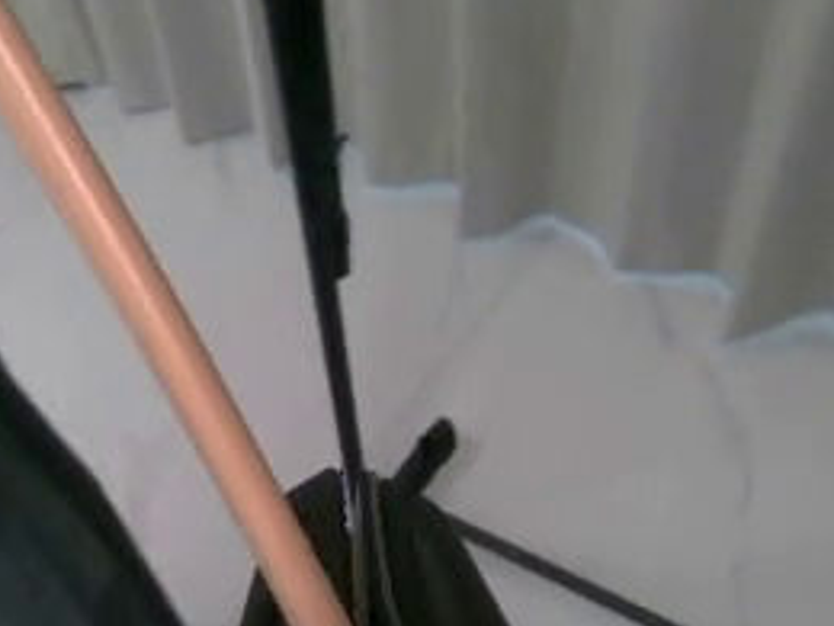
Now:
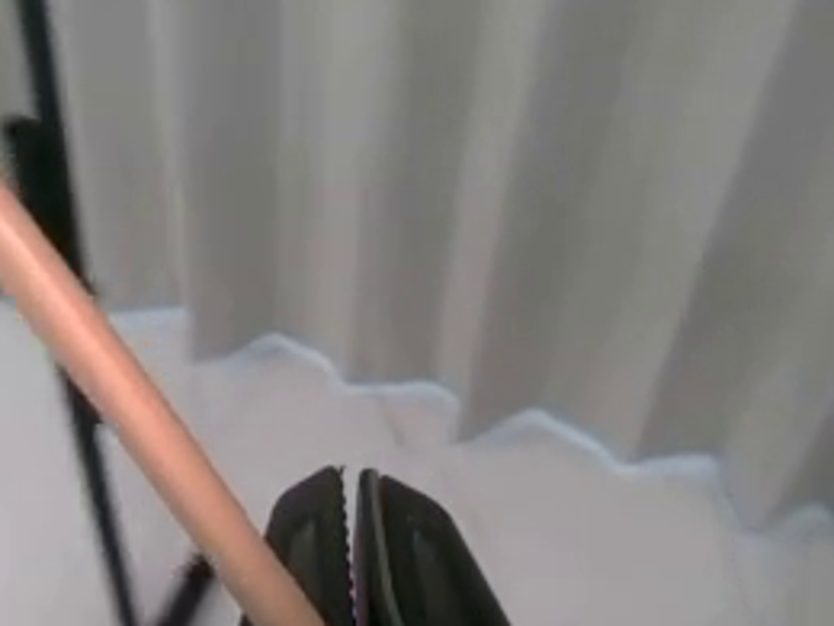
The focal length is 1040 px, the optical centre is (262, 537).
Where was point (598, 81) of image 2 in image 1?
out of view
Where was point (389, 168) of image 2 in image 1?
[685, 36]
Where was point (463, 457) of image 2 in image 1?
[735, 359]
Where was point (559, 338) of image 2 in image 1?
out of view
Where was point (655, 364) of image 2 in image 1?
out of view
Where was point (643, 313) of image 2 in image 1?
out of view
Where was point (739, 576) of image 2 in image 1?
out of view
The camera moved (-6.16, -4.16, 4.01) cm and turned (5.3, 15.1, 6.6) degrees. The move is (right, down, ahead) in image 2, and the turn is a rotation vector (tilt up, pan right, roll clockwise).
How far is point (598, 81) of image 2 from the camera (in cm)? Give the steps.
Match in image 1: out of view, so can't triangulate
Estimated depth ≈ 110.0 cm
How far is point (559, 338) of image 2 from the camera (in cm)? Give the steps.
Match in image 1: out of view, so can't triangulate
Estimated depth ≈ 138.7 cm
